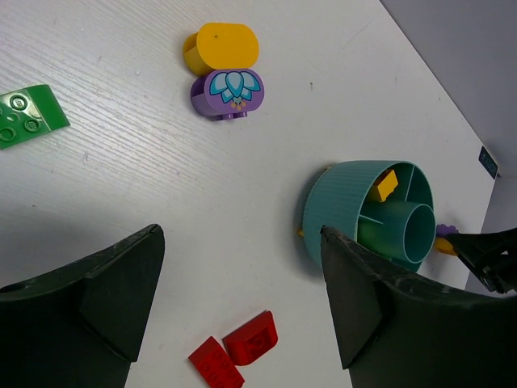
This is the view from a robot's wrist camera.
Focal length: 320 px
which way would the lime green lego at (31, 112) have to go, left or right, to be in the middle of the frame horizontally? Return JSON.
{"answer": "right"}
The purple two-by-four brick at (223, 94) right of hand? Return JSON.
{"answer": false}
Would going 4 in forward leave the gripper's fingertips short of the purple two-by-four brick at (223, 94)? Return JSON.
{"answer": true}
